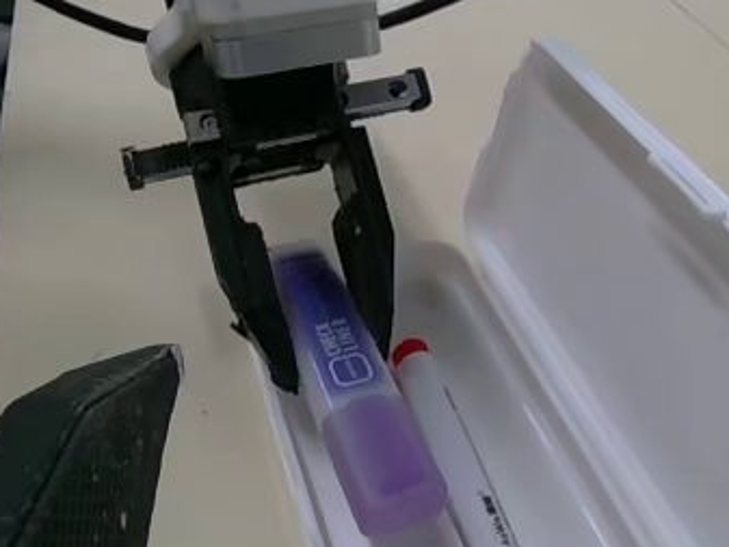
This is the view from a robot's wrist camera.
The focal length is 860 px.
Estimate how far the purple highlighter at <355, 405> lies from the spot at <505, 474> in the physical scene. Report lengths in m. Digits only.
0.054
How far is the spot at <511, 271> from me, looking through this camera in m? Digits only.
0.309
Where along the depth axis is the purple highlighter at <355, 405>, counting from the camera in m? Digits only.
0.254
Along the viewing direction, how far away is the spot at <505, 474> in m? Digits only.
0.267
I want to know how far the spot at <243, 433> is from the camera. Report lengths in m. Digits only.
0.287
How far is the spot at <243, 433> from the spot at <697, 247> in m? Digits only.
0.157
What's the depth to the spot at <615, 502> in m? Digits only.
0.257
